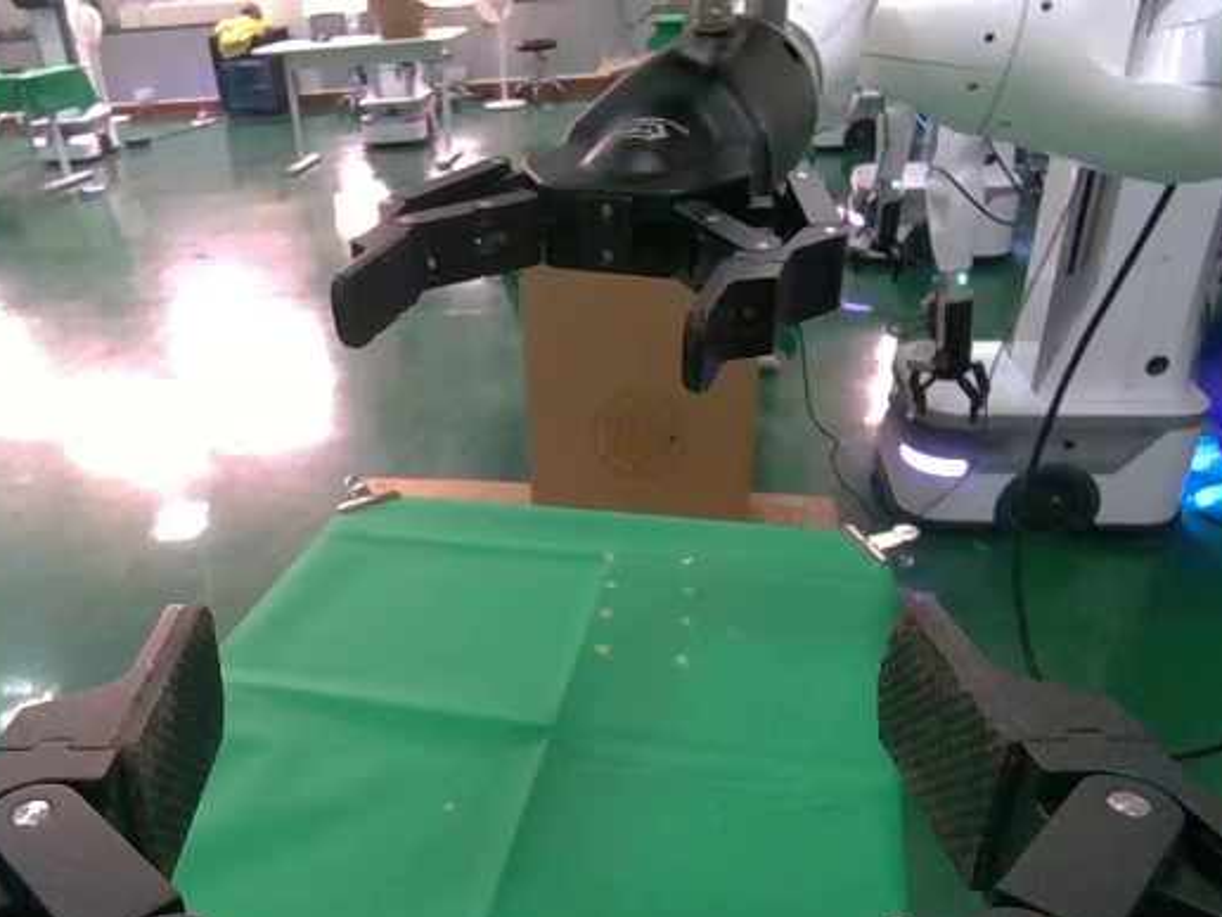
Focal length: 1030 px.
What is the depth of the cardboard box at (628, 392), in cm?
177.3
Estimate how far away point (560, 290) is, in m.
1.688
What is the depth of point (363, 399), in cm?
317.8
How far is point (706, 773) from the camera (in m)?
0.802
